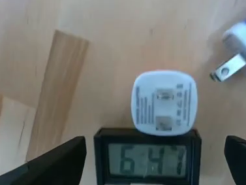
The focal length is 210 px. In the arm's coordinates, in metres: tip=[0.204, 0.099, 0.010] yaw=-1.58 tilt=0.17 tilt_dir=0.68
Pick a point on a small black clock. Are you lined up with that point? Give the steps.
Small black clock: pixel (148, 159)
Going straight down, the gripper lands at: (156, 137)
Error right in the image ≈ -0.005 m
Error up in the image ≈ -0.014 m
Image right, in the arm's axes = (cos(yaw), sin(yaw)) = (cos(-1.58), sin(-1.58)) = (-0.009, -1.000)
Image up, in the arm's axes = (-sin(yaw), cos(yaw)) = (1.000, -0.009)
Move = error right × image right + error up × image up = -0.005 × (-0.009, -1.000) + (-0.014) × (1.000, -0.009) = (-0.014, 0.005) m
Goal = tip + move = (0.204, 0.099) + (-0.014, 0.005) = (0.190, 0.104) m
Distance to move = √((-0.014)² + 0.005²) = 0.015 m
Lined up (within 0.02 m)? 0.015 < 0.02, so yes
